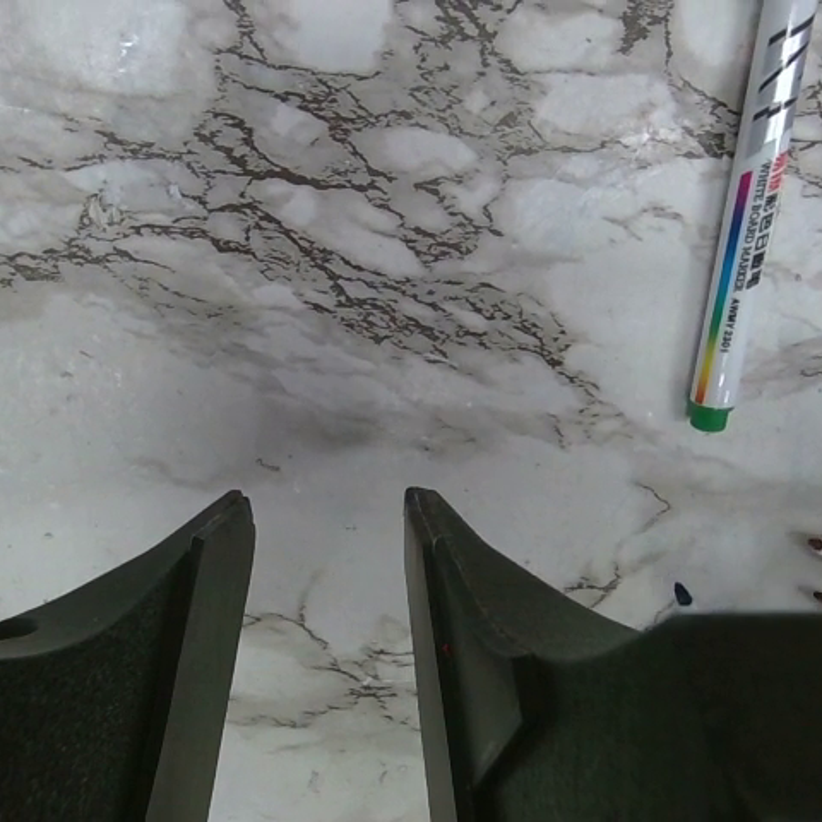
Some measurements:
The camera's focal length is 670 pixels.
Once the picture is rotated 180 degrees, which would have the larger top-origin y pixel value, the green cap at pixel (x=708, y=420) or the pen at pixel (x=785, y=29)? The pen
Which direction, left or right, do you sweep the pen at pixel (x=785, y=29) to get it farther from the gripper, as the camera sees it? Right
